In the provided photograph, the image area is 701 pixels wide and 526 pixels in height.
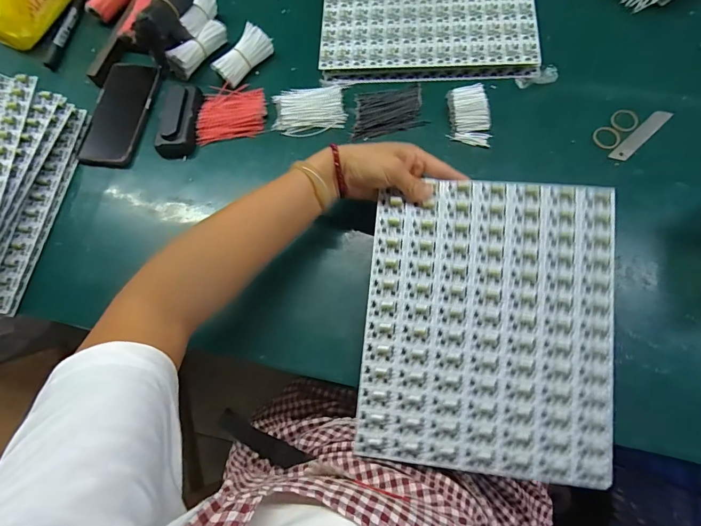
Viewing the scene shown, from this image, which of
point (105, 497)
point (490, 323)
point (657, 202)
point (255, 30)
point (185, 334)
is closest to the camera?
point (105, 497)

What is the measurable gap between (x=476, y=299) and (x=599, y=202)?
0.532 feet

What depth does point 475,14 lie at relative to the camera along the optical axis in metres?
0.505

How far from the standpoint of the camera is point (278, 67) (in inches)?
21.16

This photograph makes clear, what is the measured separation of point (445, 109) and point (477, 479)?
45.4cm

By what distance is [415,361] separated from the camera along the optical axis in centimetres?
37.8

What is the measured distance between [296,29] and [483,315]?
0.489m

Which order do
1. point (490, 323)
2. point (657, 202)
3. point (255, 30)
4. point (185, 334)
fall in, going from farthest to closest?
point (255, 30)
point (657, 202)
point (490, 323)
point (185, 334)

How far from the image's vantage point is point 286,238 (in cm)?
38.1

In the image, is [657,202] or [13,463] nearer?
[13,463]

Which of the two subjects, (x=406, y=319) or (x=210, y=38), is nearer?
(x=406, y=319)

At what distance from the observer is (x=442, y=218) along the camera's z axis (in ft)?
1.305

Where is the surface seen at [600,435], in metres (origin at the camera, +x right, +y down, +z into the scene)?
(0.240, 0.165, 0.355)

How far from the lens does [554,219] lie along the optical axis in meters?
0.385

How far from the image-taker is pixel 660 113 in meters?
0.460

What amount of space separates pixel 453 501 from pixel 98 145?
0.641 metres

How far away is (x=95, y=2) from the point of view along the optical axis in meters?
0.551

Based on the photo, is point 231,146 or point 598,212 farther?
point 231,146

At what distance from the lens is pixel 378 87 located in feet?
1.673

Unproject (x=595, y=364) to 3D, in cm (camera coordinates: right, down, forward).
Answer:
(24.1, 10.0, 36.4)

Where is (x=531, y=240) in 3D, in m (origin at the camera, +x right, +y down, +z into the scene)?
(0.188, -0.023, 0.385)

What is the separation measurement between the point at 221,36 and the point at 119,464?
55.3cm

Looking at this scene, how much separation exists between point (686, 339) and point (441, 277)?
26.2 cm
